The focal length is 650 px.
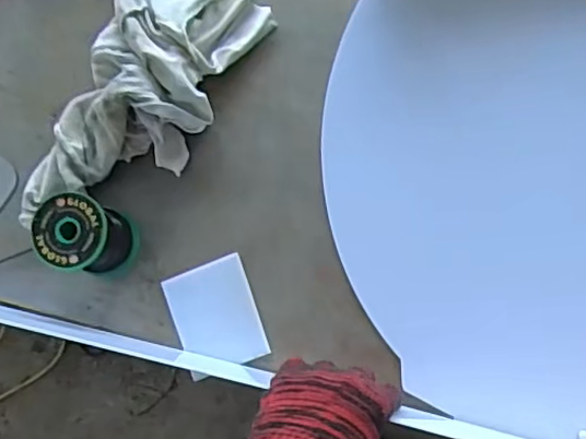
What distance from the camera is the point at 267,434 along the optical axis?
431 mm

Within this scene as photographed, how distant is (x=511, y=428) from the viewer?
2.266 ft

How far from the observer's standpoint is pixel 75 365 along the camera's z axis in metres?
1.484

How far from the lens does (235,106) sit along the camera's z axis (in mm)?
671

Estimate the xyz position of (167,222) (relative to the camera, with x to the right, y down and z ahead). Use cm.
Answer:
(-11.8, 0.7, 66.5)

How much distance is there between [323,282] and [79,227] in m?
0.223

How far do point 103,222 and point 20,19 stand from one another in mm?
276

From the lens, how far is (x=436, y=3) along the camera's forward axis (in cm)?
65.9

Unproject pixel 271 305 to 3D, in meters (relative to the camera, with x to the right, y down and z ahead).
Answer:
(-0.018, 0.084, 0.625)

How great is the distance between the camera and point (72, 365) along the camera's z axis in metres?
1.488

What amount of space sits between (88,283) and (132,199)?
9.2 cm

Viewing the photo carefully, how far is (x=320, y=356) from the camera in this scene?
60.3 cm

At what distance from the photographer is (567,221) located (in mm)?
700

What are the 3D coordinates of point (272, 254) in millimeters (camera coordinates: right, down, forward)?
(-16, 37, 631)

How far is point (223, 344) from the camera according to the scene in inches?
24.51

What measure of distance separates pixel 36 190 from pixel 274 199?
0.233 meters
